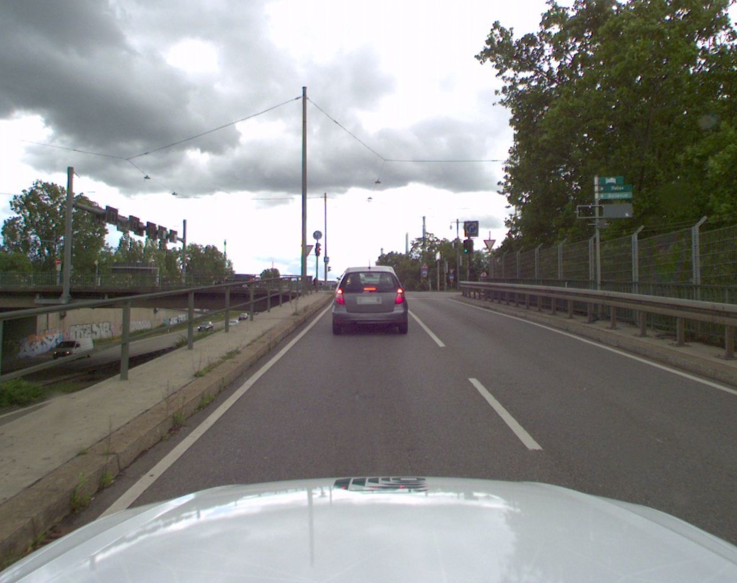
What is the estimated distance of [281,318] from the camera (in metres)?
14.9

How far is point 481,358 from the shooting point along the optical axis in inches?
370

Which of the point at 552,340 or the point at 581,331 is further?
the point at 581,331

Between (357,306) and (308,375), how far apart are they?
474 centimetres

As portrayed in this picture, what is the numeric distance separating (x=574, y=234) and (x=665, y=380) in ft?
45.6

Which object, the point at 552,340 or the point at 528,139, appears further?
the point at 528,139

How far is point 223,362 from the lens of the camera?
803cm

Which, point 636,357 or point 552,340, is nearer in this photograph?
point 636,357

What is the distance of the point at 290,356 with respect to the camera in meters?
9.72

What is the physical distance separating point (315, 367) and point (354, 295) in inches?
159

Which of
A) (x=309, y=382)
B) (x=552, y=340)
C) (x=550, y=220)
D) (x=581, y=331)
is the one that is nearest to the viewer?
(x=309, y=382)

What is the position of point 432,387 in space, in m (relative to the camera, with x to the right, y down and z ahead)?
(0.80, 1.17, 7.10)

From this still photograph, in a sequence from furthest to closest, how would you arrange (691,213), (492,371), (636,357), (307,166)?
(307,166), (691,213), (636,357), (492,371)

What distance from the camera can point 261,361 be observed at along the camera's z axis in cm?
924

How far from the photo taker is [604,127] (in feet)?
52.3

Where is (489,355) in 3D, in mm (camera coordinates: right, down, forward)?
(2068, 1062, 9665)

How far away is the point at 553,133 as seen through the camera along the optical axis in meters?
16.8

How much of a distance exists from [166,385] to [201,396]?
1.51 feet

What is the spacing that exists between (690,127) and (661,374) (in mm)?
15826

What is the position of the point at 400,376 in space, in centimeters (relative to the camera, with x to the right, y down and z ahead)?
(44, 113, 773)

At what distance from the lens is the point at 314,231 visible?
35199mm

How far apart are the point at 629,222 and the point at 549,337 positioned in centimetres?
792

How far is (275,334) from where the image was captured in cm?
1148
